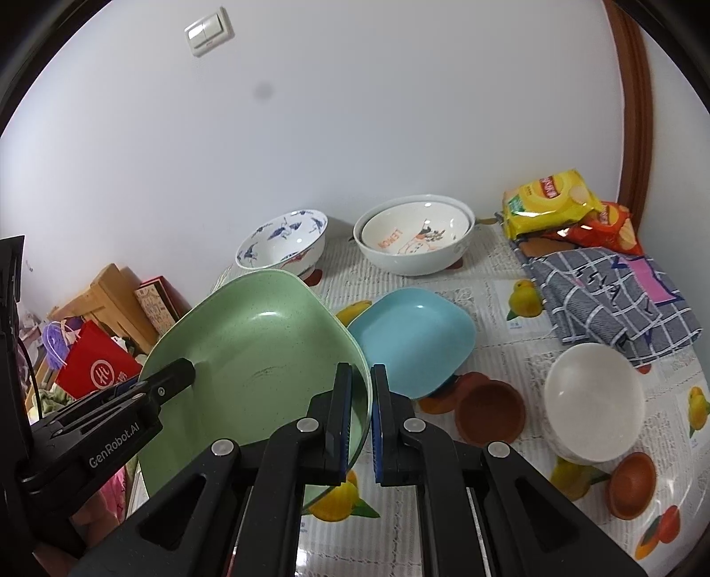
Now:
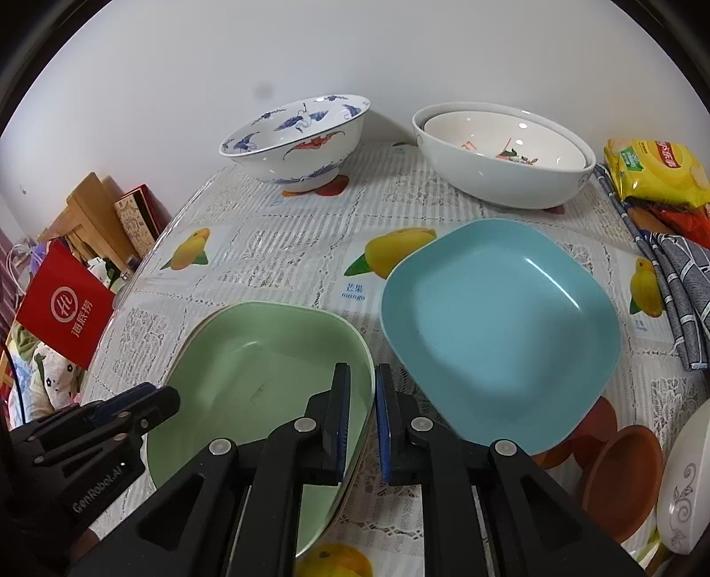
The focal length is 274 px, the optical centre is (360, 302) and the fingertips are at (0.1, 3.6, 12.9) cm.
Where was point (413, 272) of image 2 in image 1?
[358, 327]
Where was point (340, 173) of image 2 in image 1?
[316, 268]
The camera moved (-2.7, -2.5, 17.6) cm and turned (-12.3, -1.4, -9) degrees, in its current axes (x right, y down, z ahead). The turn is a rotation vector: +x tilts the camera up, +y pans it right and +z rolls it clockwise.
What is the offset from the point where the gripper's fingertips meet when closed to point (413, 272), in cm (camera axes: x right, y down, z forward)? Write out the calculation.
In image 1: (358, 327)
Lens distortion: small
Without the rotation = (358, 327) rotated by (12.3, 1.4, 9) degrees = (365, 268)
Disparity in x = 365 - 413 = -48 px
Pixels from centre = 365 - 360 = 5 px
Depth = (focal length * move right - pixels from centre * move ahead) / disparity = (274 * (-2.7) - 5 * 17.6) / (-48) = (-739.8 - 88) / (-48) = -827.8 / (-48) = 17.2 cm
Right of the camera = (x - centre x) * depth / focal length = (413 - 360) * 17.2 / 274 = 3.3 cm
Down from the camera = (y - centre y) * depth / focal length = (272 - 302) * 17.2 / 274 = -1.9 cm
From the fingertips = (right, down, depth) - fingertips = (3.3, -1.9, 17.2) - (0.1, 3.6, 12.9) = (3.2, -5.5, 4.3) cm
Between the fingers? no
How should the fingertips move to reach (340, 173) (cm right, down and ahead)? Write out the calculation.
In image 1: (316, 268)
Lens distortion: too large to triangulate
Estimated depth ~ 30.8 cm
Right of the camera ~ -2.5 cm
Down from the camera ~ -15.8 cm
From the fingertips = (right, down, depth) - fingertips = (-2.5, -15.8, 30.8) - (0.1, 3.6, 12.9) = (-2.6, -19.4, 17.9) cm
Between the fingers? no
